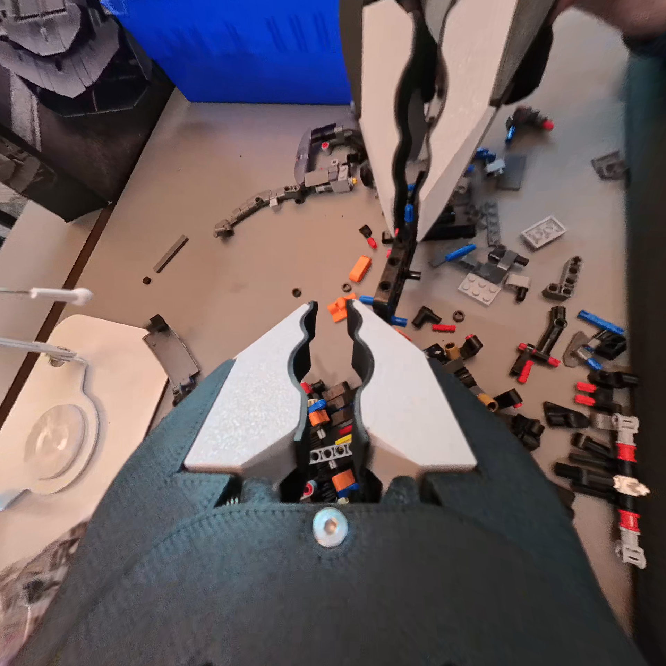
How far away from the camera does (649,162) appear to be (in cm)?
18.4

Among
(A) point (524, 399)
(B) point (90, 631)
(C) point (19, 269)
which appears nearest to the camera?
(B) point (90, 631)

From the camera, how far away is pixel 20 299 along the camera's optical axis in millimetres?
336

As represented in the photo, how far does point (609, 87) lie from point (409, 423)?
0.34m

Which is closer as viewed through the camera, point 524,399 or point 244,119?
point 524,399

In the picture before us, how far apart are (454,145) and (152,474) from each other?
0.17 m

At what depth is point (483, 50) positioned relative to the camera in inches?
4.46

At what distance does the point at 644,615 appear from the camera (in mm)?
131

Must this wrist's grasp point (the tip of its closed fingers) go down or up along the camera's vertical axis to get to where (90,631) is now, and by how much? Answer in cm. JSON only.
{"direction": "down", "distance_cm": 5.7}

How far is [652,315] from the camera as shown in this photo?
161mm

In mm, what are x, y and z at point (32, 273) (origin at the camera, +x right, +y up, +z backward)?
(-371, 73, -345)

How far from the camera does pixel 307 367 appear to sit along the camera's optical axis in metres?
0.11

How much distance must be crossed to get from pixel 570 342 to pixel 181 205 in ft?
1.25

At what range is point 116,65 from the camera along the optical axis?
324 mm

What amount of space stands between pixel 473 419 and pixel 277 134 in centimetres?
35.2

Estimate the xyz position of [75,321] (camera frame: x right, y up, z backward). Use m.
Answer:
(-0.272, 0.012, -0.295)

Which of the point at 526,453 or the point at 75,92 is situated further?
the point at 75,92

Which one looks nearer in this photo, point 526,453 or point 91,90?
point 526,453

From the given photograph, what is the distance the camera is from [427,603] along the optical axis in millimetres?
41

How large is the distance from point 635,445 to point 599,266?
0.376 feet

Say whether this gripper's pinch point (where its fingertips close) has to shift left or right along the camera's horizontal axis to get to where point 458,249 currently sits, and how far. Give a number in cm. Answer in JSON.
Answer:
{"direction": "right", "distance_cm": 9.6}

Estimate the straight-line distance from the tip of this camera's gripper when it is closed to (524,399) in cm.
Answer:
13.7

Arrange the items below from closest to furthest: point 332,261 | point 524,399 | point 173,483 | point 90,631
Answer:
point 90,631
point 173,483
point 524,399
point 332,261

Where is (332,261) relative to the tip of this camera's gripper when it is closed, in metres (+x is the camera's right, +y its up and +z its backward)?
(-0.001, 0.047, -0.092)

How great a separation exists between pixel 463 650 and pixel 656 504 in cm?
17.9

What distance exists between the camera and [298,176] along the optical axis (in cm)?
26.5

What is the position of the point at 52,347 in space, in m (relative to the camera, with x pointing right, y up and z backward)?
(-0.247, -0.013, -0.246)
